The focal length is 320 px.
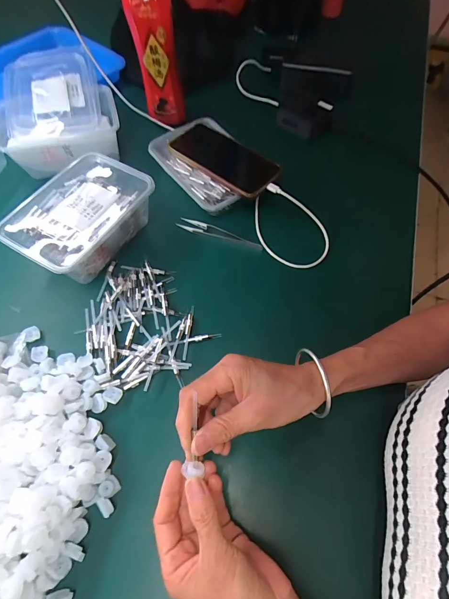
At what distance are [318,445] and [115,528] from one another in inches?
8.48

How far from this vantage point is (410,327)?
1.060 feet

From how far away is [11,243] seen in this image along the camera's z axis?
0.392 meters

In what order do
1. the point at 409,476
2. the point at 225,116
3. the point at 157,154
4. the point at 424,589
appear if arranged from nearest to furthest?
the point at 424,589, the point at 409,476, the point at 157,154, the point at 225,116

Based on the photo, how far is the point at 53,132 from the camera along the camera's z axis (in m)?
0.493

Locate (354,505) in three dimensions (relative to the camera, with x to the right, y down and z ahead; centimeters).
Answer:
(13.3, 21.0, 31.2)

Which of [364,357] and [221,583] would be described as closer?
[221,583]

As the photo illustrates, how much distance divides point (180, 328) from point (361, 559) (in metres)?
0.295

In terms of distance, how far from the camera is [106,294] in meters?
0.416

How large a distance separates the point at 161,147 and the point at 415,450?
51.0 centimetres

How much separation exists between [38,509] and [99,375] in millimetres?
127

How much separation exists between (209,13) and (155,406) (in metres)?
0.815

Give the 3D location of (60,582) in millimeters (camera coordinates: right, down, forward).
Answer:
(-140, 243, 276)

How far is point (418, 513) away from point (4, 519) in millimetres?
323

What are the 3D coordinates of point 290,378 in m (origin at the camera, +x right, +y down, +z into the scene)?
(0.055, 0.065, 0.259)

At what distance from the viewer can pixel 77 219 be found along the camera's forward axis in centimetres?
41.0

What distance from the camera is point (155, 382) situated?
0.362 meters

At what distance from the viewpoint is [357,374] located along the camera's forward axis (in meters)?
0.286

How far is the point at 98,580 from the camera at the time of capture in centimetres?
28.6

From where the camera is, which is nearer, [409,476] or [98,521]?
[409,476]

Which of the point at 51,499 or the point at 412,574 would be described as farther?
the point at 51,499

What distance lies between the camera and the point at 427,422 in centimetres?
22.7

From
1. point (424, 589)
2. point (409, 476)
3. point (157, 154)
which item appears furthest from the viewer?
point (157, 154)
